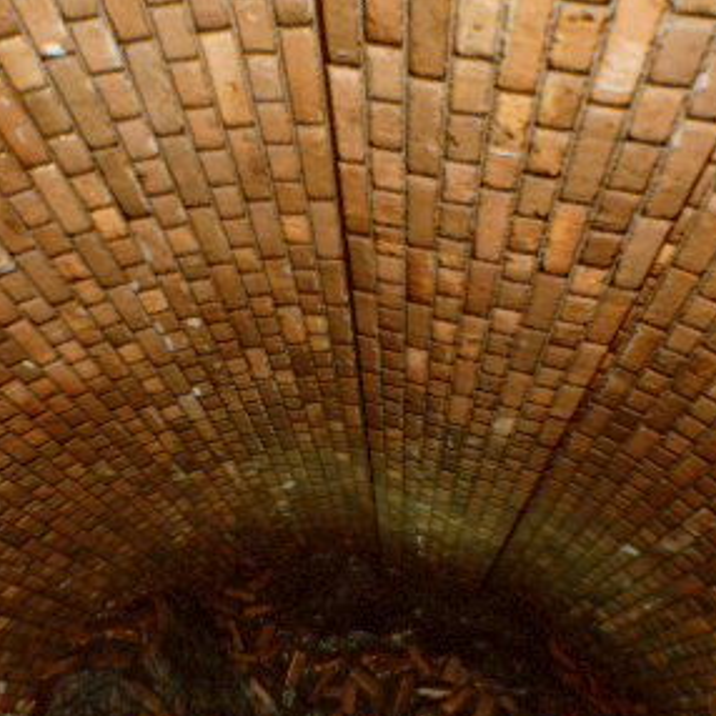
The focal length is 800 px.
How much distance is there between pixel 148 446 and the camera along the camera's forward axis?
12.8 ft

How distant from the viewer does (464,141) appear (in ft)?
6.25

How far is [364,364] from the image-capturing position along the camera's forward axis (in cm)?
314

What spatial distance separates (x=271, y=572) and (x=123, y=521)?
94.7 inches

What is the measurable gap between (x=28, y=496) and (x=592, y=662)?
4427mm

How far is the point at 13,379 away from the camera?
2916mm

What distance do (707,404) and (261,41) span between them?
5.87ft

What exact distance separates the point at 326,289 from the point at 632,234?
114 centimetres

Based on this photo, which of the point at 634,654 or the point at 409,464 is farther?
the point at 634,654

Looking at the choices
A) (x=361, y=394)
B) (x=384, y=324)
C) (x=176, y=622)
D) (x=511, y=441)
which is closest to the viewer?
(x=384, y=324)

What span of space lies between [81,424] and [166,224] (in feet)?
4.36

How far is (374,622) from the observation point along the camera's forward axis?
644 cm

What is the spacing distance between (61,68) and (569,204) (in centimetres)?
124

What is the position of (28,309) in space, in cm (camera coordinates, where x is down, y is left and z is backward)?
(-16, 112, -264)

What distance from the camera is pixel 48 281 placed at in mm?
2564

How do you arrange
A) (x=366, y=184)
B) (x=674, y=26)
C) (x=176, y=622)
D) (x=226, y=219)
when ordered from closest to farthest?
(x=674, y=26) → (x=366, y=184) → (x=226, y=219) → (x=176, y=622)

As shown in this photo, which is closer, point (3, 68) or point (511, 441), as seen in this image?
point (3, 68)

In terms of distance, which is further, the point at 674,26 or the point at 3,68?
the point at 3,68

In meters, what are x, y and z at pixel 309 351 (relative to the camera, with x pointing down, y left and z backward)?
(-0.01, 0.22, -3.35)

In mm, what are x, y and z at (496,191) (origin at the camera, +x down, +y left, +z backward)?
(-389, -322, -2028)

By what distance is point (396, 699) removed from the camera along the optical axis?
5.83 meters

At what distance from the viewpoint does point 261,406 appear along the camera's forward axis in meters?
3.83

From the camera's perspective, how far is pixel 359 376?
139 inches
